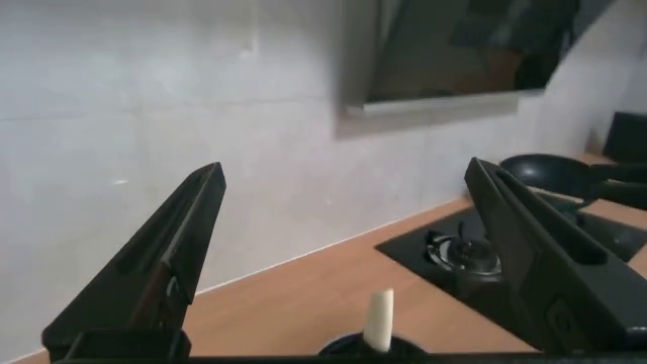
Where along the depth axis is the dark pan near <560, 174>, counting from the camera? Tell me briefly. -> Estimated at 107.8 cm.
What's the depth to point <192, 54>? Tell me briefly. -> It's roughly 59.6 cm from the lens.
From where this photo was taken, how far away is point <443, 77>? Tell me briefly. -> Around 81.2 cm.
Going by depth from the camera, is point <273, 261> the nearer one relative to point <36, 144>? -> nope
